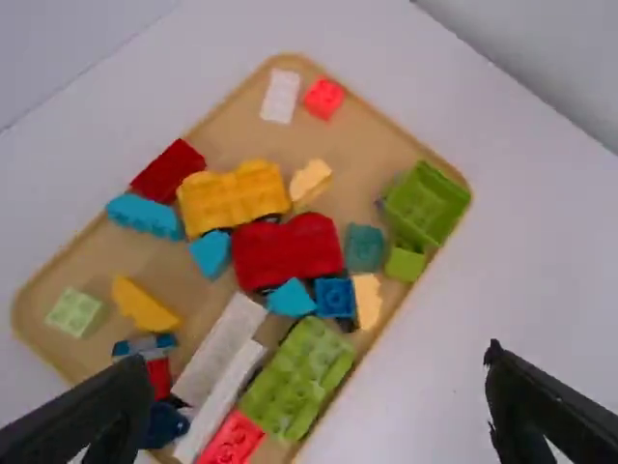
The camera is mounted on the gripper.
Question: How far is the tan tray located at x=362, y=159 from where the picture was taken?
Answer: Maybe 15.7 inches.

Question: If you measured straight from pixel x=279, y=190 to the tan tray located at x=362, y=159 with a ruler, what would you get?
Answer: 4.1 inches

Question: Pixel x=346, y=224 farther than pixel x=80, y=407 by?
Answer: Pixel x=346, y=224 is 12.1 inches farther back.

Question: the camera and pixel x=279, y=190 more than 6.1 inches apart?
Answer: Yes

